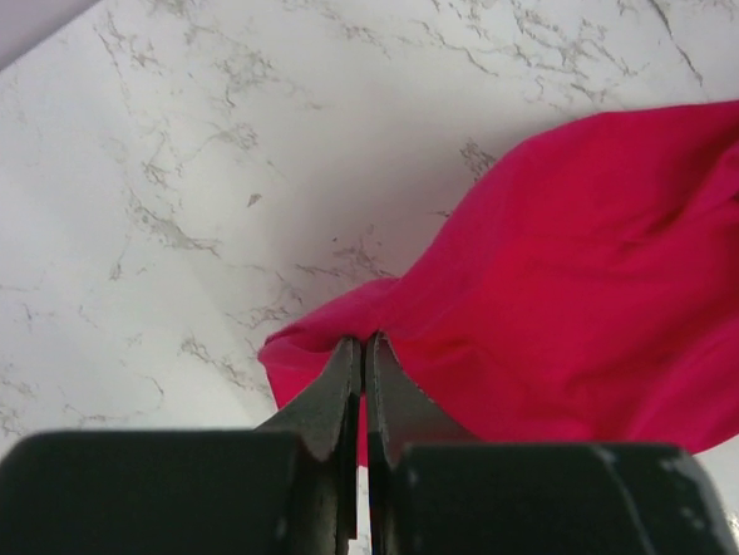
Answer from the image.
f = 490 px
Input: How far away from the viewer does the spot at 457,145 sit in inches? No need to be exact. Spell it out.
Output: thirteen inches
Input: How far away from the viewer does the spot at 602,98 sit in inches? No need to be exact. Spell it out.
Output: thirteen inches
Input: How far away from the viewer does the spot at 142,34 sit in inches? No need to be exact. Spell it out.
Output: thirteen inches
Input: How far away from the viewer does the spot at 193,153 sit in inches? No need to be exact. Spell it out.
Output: thirteen inches
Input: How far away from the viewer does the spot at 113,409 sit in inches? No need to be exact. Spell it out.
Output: fourteen inches
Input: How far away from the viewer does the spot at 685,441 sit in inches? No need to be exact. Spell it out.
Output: thirteen inches
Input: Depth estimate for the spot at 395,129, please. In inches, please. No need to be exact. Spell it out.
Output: thirteen inches
